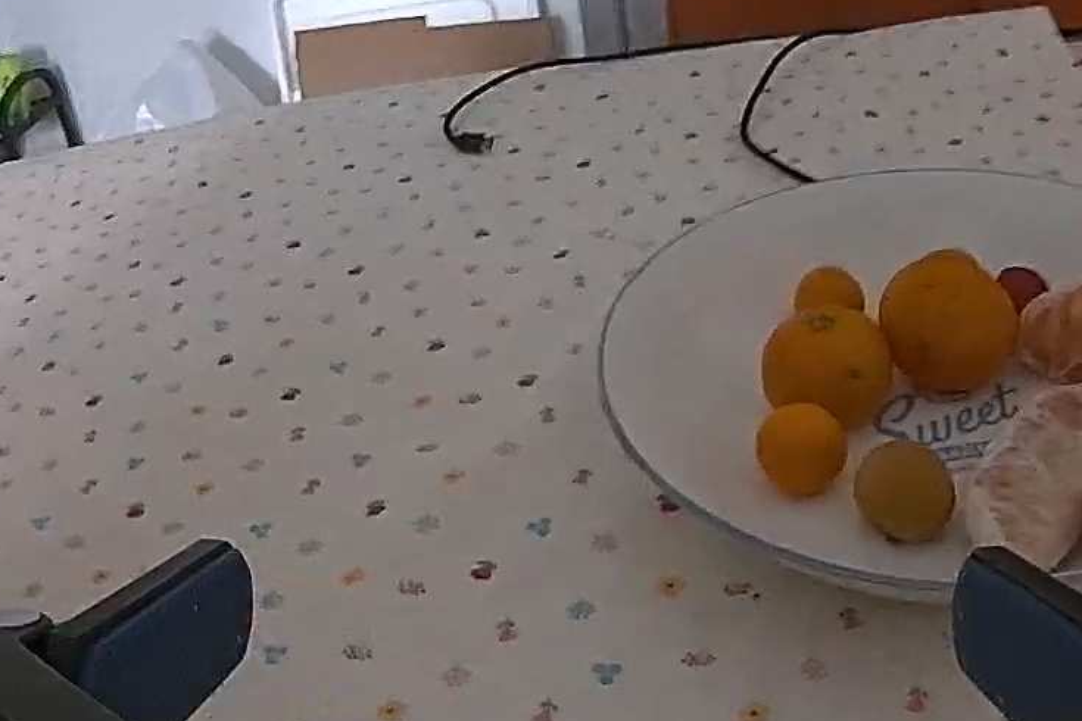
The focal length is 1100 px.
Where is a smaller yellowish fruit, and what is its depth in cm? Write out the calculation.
Position in the image: (798, 449)
Edges: (801, 403), (801, 498)
Size in the image = 498 − 403 = 95 px
Physical size ≈ 2.6 cm
Distance = focal length × physical size / size in the image = 1100 × 2.6 / 95 = 30.1 cm
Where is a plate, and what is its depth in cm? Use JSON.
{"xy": [683, 336], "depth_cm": 34.1}
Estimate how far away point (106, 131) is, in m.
1.950
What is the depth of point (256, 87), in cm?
189.2
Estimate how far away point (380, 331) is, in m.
0.414
